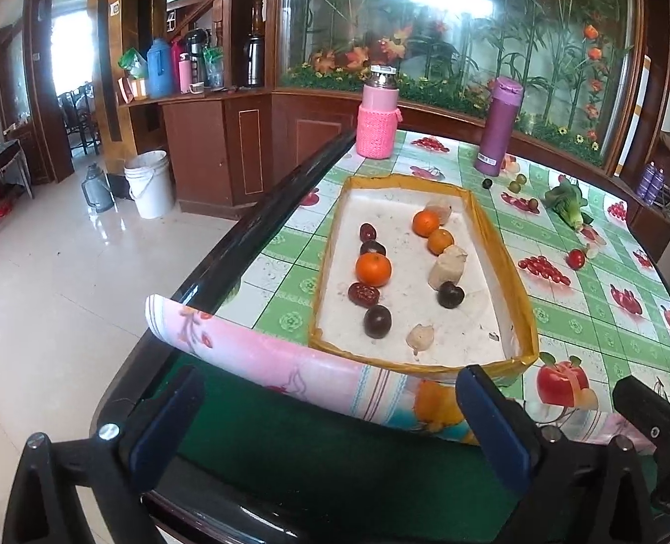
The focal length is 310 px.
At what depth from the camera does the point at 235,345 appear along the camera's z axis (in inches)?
6.20

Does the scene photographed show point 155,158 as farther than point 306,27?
Yes

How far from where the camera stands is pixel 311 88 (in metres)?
1.283

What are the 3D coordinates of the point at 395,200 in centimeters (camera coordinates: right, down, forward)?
(9.0, -10.5, 43.5)

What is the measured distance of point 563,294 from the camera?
0.322 meters

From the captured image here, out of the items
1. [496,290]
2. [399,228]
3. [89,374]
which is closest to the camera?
[496,290]

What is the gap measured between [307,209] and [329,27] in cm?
127.1

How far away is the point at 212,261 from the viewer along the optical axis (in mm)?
317

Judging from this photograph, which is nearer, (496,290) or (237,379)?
(237,379)

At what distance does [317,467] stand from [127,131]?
7.154 ft

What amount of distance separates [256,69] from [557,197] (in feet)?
4.869

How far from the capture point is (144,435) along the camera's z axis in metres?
0.059

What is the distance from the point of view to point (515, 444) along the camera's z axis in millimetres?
60

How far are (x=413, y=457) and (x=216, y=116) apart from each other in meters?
1.541

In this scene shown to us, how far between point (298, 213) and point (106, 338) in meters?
1.195

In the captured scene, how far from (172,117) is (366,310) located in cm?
161.5

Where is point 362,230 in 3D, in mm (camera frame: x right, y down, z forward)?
(32, -49, 356)

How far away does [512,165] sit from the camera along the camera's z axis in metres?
0.627

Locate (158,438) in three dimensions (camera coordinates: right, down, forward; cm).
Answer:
(-4.8, 4.6, 6.4)

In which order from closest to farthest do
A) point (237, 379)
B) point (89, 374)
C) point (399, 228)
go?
point (237, 379)
point (399, 228)
point (89, 374)

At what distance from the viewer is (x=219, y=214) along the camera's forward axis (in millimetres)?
1670

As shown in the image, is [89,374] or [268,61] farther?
[268,61]

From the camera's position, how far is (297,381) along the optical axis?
0.503ft
